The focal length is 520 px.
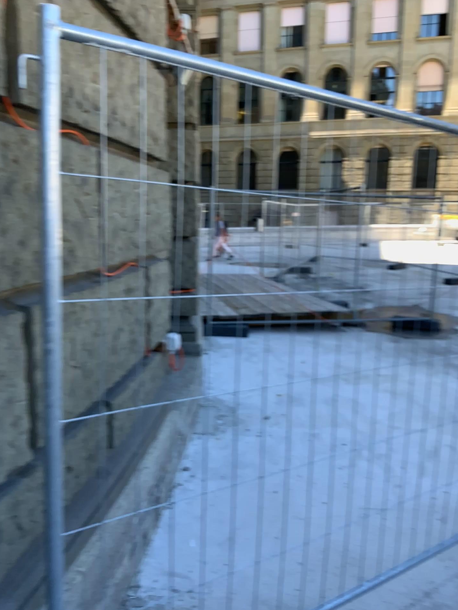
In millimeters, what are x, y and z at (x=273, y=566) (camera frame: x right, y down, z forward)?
(219, 1268, 2522)

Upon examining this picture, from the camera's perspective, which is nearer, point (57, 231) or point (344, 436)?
point (57, 231)

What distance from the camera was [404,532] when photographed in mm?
2813

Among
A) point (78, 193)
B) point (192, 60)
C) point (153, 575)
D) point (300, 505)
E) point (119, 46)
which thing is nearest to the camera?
point (119, 46)

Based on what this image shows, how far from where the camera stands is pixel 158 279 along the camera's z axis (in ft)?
9.51

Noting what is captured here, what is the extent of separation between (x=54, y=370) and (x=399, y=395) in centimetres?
410

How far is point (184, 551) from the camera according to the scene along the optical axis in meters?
2.58

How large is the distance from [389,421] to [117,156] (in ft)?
10.1

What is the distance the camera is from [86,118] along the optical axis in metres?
1.85

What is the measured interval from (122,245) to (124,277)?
154 mm

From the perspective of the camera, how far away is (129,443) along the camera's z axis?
2528 mm

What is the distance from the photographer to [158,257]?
2910 mm

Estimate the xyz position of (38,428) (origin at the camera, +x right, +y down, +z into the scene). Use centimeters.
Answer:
(-59, 38, 160)

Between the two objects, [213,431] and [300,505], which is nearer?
[300,505]

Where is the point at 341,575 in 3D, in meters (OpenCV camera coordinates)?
(0.54, 1.29, 2.48)

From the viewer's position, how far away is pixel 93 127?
192 cm

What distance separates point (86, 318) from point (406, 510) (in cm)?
221

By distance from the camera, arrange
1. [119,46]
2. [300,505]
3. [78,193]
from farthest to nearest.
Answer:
[300,505], [78,193], [119,46]

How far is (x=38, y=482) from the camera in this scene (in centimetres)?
161

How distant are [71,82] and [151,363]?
5.01 feet

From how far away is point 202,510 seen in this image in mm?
2906

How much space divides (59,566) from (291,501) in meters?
2.00

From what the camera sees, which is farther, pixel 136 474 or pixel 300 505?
pixel 300 505
